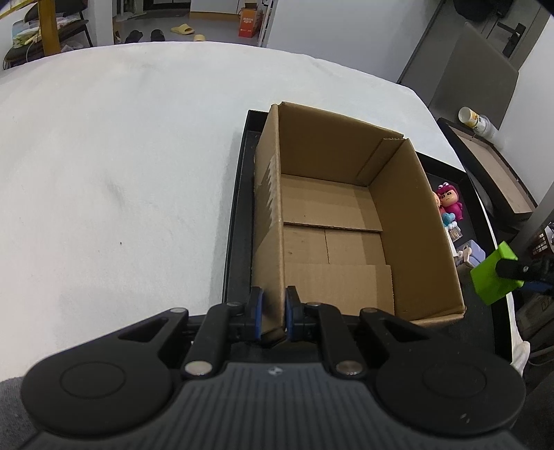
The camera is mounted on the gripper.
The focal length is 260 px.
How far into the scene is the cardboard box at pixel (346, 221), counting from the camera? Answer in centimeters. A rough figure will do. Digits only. 27
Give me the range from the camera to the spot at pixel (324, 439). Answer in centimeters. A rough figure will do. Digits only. 4
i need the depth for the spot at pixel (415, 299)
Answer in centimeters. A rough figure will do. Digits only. 21
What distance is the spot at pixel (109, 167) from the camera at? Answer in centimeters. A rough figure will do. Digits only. 27
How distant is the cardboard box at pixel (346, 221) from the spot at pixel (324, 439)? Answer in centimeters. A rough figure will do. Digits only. 25
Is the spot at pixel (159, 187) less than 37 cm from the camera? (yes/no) yes
